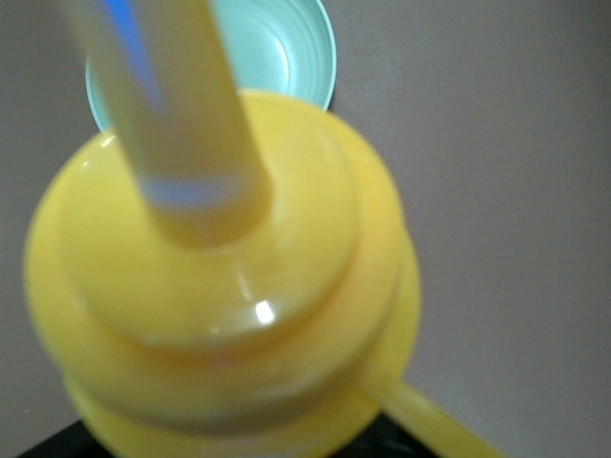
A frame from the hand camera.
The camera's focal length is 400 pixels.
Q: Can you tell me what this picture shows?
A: A blurry close-up looks down on a shiny yellow object with a spout-like top, with a round mint green dish behind it on a plain grayish-brown surface.
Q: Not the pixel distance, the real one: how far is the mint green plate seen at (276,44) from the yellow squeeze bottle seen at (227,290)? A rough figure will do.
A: 29cm
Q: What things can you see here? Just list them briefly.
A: yellow bottle-like object, mint green dish, grayish-brown surface, black parts at bottom edge
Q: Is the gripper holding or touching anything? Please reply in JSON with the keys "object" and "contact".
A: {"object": "yellow bottle-like object", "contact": "possibly held, but the contact is not clearly visible"}
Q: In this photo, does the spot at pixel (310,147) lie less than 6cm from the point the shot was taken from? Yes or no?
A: no
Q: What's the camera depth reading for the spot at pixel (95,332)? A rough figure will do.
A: 9cm
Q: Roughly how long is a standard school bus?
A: About 11 to 12 meters
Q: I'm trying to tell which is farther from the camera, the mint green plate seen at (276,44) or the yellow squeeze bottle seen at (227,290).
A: the mint green plate
